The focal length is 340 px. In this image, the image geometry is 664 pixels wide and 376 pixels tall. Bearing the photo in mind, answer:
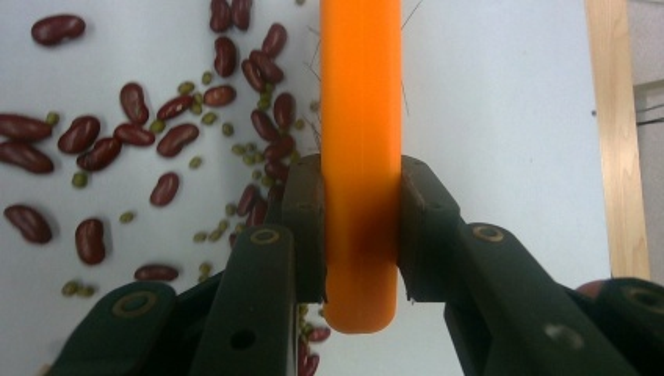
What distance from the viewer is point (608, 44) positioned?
29.3cm

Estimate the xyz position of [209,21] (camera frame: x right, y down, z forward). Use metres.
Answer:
(-0.051, -0.069, 0.141)

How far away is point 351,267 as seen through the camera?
0.265 feet

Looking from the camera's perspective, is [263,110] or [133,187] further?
[263,110]

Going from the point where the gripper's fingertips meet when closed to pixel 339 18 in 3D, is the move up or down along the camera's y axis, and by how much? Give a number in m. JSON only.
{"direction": "up", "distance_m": 0.044}

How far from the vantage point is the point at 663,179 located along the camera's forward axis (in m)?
1.10

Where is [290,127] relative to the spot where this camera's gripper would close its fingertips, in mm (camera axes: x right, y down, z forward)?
(-27, -34, 43)

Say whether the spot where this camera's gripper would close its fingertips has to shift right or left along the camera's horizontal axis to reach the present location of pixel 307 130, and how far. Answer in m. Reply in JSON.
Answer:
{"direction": "left", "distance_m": 0.020}

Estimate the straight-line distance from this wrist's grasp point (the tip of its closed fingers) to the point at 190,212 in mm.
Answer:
71

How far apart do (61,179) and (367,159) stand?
113mm

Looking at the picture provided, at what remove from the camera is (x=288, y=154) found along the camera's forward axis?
0.15 m

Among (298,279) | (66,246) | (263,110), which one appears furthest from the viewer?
(263,110)

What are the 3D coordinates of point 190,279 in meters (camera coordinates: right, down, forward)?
(-0.058, 0.037, 0.138)

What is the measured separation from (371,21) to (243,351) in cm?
6.9

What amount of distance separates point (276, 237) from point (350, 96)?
35 millimetres

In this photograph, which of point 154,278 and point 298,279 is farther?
point 154,278

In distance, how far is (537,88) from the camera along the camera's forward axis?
22.9 centimetres

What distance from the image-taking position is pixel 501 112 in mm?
215

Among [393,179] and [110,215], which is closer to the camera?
[393,179]

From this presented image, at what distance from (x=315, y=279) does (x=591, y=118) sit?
0.28 m

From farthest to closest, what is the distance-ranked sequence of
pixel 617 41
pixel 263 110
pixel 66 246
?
1. pixel 617 41
2. pixel 263 110
3. pixel 66 246

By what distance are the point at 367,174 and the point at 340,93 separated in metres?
0.02

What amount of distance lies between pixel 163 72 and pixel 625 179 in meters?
0.38

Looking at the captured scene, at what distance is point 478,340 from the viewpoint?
0.06m

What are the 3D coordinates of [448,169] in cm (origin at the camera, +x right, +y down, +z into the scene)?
(6.7, -1.0, 19.6)

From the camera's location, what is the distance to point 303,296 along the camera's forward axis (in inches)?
2.87

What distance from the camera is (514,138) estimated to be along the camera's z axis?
0.22 m
